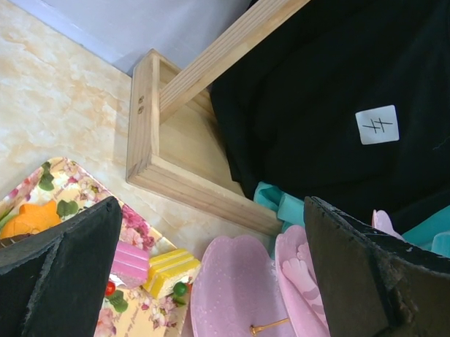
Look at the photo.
How far forward is the orange pastry, measured from the fingertips along where the gripper points?
Answer:
5.6 centimetres
The orange pastry is to the right of the end effector, true?
Answer:
No
